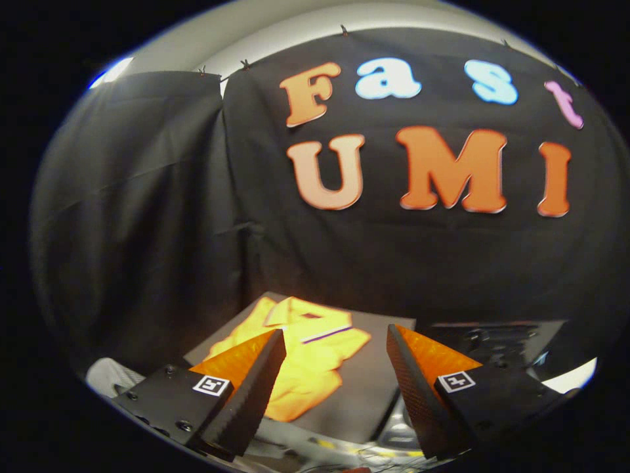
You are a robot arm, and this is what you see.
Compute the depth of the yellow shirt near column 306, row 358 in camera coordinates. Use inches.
13.0 inches
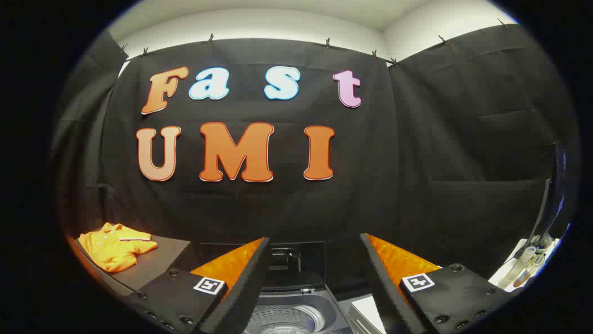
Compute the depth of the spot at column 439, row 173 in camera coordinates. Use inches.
38.6 inches
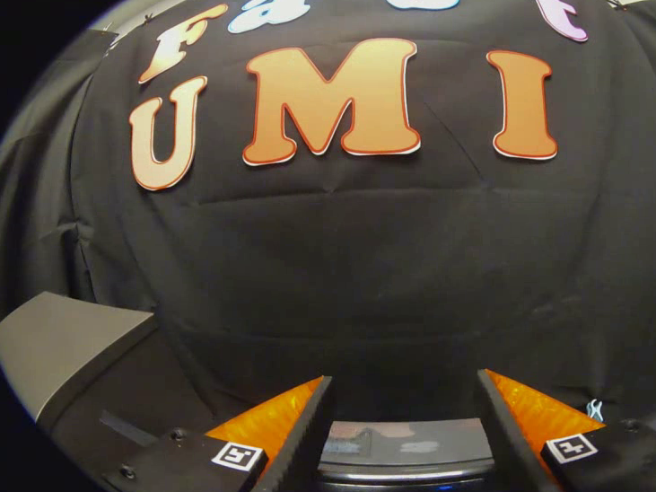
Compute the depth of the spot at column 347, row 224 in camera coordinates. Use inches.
22.3 inches
